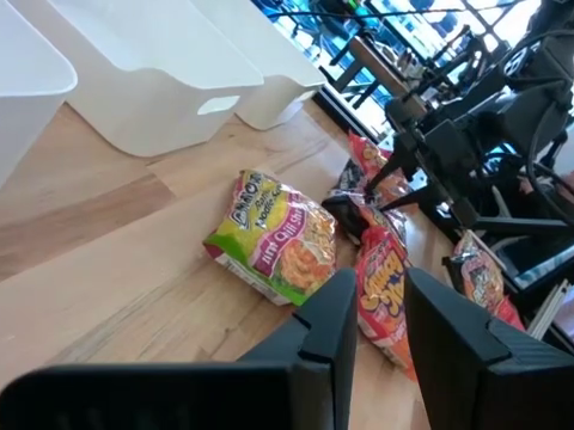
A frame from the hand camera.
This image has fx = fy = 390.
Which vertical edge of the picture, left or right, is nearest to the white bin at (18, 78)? left
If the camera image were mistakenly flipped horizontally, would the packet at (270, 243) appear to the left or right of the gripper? right
